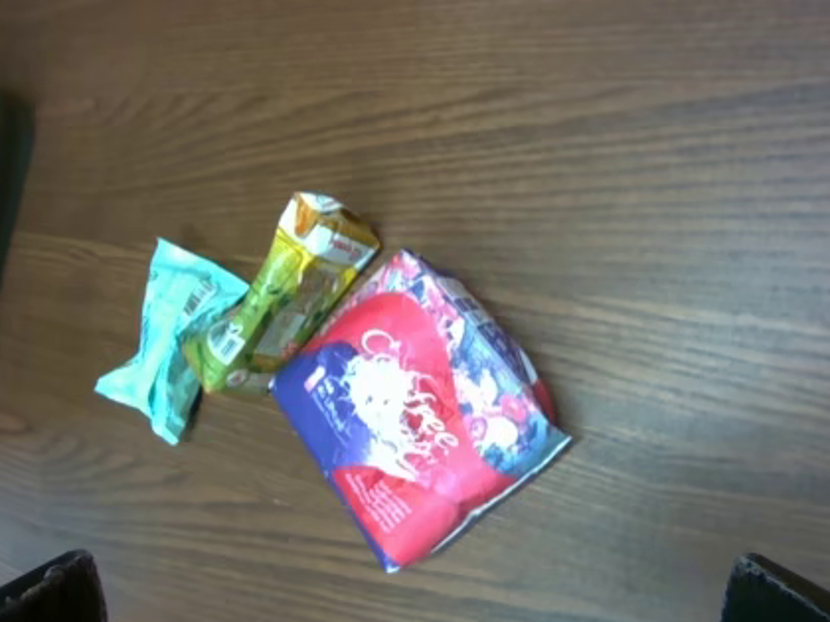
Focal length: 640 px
Horizontally, the green packet at pixel (325,247) is offset from the gripper to the left.
Centering the tool tip on the teal packet at pixel (198,289) calls for a sideways translation of 5.8 inches left.
Only counting the approach direction, the green packet at pixel (325,247) is forward of the fingertip plane by 11.6 inches.
The axial distance from the jaws to the teal packet at pixel (198,289) is 13.8 inches.
